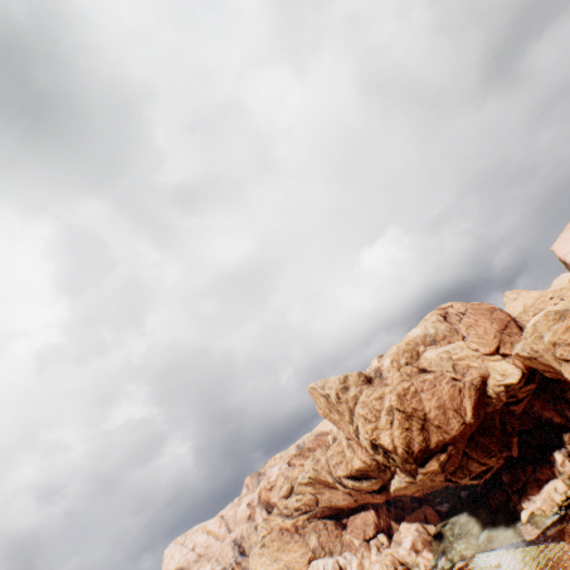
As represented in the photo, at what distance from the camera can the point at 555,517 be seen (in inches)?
2803

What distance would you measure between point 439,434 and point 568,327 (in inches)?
1094

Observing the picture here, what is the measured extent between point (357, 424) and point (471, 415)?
20.9 metres

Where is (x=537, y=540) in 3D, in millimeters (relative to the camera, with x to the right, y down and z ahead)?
(43661, 43556, 68317)

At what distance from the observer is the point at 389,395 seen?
253 ft

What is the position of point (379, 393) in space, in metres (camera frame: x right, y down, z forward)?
(18.89, 20.96, 78.21)

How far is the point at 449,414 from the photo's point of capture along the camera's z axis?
232 ft

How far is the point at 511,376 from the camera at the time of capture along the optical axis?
75939 mm

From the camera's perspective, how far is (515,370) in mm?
76356

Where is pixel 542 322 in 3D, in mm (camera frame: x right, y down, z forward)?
(44248, 6375, 66659)

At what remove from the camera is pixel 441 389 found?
73233 millimetres

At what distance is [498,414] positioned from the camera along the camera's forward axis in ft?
256

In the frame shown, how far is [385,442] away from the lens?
72.2 metres

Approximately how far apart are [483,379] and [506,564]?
30368mm

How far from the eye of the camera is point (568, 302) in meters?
69.6

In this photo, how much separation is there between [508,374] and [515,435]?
1220 centimetres

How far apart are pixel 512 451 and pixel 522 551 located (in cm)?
1635
